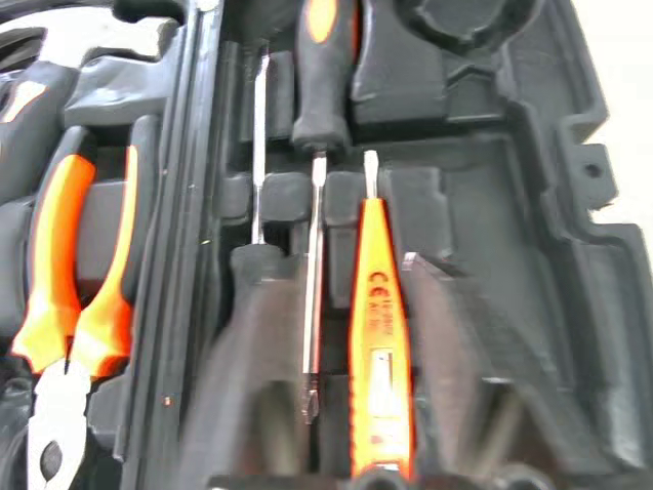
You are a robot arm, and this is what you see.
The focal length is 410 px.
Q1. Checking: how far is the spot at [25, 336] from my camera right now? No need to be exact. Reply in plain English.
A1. The spot at [25, 336] sits about 0.14m away.

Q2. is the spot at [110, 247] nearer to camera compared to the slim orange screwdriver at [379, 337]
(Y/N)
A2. N

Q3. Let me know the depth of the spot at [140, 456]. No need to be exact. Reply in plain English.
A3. It's about 0.12m away.

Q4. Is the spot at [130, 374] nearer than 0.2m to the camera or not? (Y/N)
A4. Y

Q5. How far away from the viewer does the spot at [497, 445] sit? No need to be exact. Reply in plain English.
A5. It's 0.07m away.

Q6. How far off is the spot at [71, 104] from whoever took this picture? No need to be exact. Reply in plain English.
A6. Roughly 0.17m from the viewpoint.

